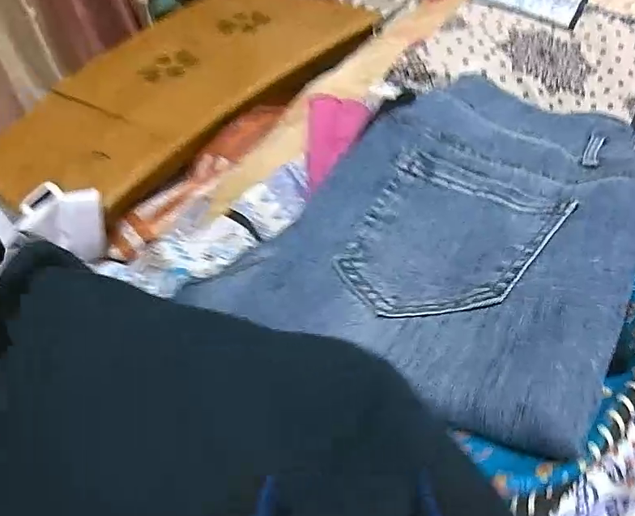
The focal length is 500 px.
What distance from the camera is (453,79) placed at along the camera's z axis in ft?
1.318

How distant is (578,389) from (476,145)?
210 mm

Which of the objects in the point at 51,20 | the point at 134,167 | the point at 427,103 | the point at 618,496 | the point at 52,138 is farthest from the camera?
the point at 51,20

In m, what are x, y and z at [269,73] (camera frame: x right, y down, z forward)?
(-0.057, -0.219, 0.558)

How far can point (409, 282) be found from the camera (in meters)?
0.256

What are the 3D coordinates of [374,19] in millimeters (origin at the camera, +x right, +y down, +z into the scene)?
(72, -333, 632)

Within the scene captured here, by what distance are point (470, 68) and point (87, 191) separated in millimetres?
377

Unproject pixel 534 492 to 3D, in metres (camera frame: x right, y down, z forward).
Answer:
(0.080, 0.083, 0.156)

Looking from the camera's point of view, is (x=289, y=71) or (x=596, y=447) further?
(x=289, y=71)

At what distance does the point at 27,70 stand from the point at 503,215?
1.458 meters

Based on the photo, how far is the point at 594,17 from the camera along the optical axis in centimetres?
46.2

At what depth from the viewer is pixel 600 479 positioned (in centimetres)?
16.3

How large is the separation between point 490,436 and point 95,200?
1.312 ft

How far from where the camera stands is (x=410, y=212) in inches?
11.78

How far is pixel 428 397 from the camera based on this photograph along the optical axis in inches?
7.50

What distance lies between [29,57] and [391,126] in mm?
1350

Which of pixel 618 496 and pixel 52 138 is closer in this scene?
pixel 618 496

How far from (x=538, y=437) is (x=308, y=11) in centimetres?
66.8

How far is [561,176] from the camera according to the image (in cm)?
30.1

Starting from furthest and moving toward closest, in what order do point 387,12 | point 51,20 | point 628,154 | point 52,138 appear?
point 51,20
point 387,12
point 52,138
point 628,154

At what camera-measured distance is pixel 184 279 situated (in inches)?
13.07

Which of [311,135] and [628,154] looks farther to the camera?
[311,135]

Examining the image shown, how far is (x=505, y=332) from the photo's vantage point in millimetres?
200
